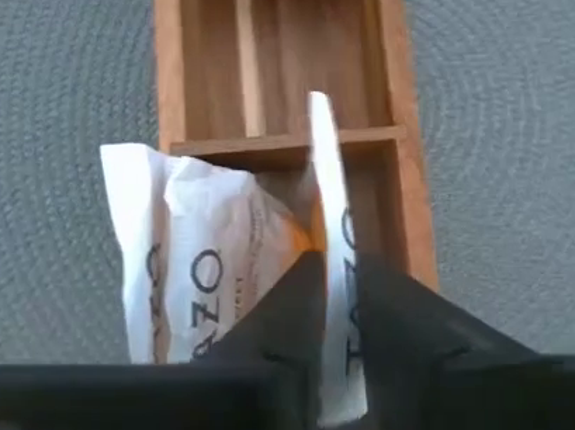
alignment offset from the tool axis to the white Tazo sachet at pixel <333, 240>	0.3cm left / 1.0cm up
